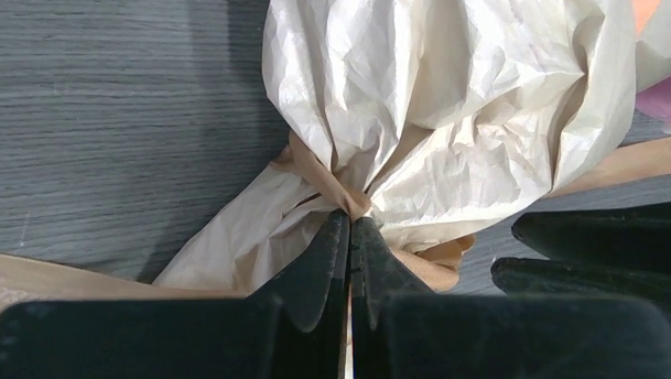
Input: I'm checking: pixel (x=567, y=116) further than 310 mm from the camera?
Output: no
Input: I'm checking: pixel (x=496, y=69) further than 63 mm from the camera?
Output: yes
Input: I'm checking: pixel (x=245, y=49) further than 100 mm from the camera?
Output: yes
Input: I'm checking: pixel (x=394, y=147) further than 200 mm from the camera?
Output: no
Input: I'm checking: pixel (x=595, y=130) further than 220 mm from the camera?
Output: no
